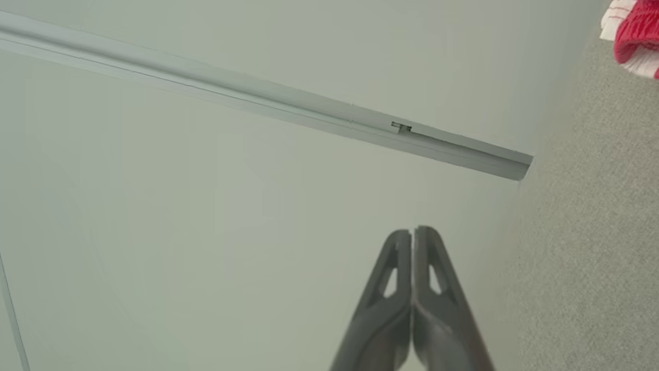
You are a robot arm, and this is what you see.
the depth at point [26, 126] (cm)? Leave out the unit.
87.4
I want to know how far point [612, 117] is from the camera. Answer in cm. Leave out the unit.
26.8
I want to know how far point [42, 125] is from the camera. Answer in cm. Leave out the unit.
86.6
